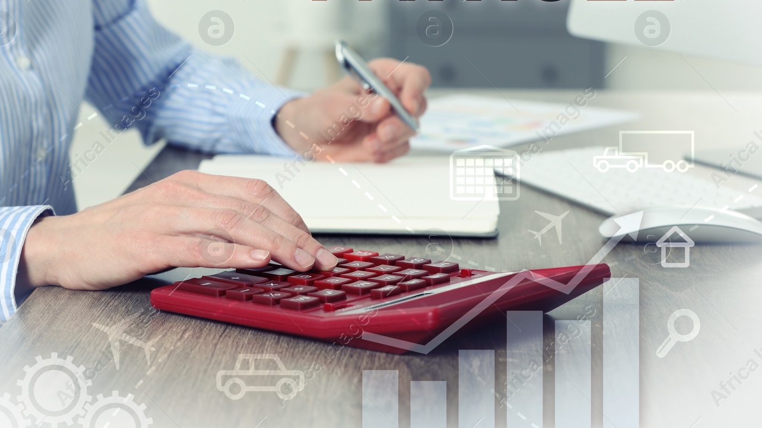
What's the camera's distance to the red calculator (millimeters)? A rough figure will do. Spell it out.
five hundred five millimetres
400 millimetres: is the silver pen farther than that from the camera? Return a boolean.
true
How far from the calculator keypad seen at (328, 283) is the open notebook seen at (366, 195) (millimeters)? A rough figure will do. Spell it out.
one hundred eighty-six millimetres
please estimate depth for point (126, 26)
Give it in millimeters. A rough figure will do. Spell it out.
nine hundred eighty-six millimetres
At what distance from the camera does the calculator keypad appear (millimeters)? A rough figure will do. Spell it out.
five hundred twenty-three millimetres
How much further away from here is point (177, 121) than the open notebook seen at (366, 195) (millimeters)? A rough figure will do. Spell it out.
two hundred thirty-seven millimetres
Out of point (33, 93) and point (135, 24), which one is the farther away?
point (135, 24)
